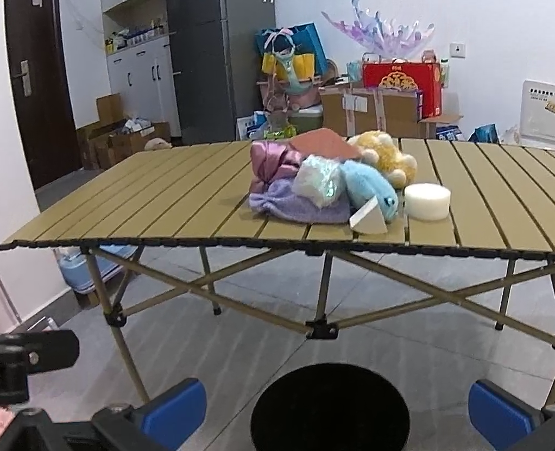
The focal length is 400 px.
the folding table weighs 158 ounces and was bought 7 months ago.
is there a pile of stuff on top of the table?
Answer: yes, there's a small pile of soft toys, cloth and other things on it.
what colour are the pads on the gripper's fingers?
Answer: the gripper's pads are blue.
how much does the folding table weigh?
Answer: 158 ounces
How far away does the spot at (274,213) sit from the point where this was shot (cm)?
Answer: 52.7 cm
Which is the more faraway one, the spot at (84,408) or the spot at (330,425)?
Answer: the spot at (84,408)
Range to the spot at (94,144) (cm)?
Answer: 329.7 cm
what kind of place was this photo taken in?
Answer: a room inside a home
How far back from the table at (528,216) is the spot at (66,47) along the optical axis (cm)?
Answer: 260.6 cm
